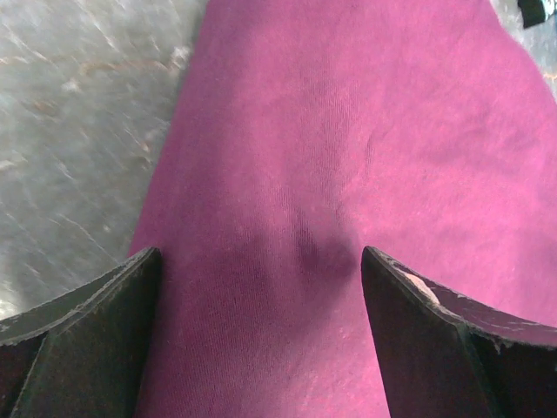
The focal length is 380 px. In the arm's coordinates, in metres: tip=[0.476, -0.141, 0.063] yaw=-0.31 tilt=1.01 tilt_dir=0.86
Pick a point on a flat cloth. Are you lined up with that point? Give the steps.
Flat cloth: pixel (379, 157)
Where the gripper would land, going straight down: (262, 257)
Error right in the image ~ 0.079 m
Error up in the image ~ 0.046 m
Image right, in the arm's axes = (cos(yaw), sin(yaw)) = (cos(-0.31), sin(-0.31)) = (0.952, -0.305)
Image up, in the arm's axes = (-sin(yaw), cos(yaw)) = (0.305, 0.952)
Move = error right * image right + error up * image up = 0.079 * (0.952, -0.305) + 0.046 * (0.305, 0.952) = (0.089, 0.020) m
Target = tip + move = (0.476, -0.141) + (0.089, 0.020) = (0.565, -0.121) m
Length of the move = sqrt(0.089**2 + 0.020**2) = 0.091 m
Lined up (within 0.02 m)? 0.091 >= 0.02, so no
